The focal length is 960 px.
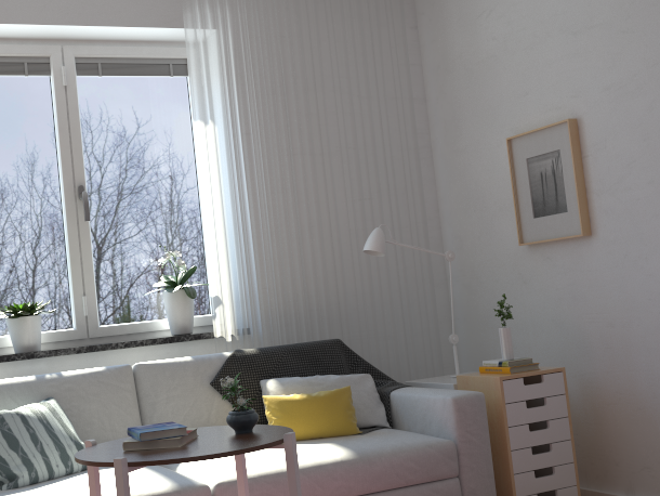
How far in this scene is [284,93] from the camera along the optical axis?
4.85 meters

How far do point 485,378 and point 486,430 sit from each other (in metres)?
0.26

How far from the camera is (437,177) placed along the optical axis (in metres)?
5.33

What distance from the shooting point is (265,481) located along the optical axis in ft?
11.4

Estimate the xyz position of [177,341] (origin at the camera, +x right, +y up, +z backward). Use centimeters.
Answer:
(-72, -45, -452)

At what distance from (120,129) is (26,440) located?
183cm

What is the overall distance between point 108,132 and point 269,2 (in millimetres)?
1052

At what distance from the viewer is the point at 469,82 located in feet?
16.5

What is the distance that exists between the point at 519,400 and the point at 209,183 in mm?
1758

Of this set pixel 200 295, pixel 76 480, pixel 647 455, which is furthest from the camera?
pixel 200 295

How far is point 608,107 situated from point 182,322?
7.11 feet

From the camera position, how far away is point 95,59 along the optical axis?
4.74 meters

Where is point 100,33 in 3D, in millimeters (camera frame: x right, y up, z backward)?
(-1126, 1054, -4625)

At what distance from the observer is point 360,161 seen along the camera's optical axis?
16.6 feet

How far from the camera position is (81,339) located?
4.55 m

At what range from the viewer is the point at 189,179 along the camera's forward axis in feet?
16.2

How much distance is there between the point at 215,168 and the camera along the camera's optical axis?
467 centimetres

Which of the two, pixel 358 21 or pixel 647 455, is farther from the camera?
pixel 358 21

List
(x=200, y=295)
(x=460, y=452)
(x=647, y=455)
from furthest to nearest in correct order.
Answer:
(x=200, y=295)
(x=647, y=455)
(x=460, y=452)

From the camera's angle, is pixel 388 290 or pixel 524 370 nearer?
pixel 524 370

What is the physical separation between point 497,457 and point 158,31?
2.57 meters

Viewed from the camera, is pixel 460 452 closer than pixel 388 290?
Yes

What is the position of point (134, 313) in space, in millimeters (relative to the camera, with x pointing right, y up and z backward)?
(-974, -327, -4726)
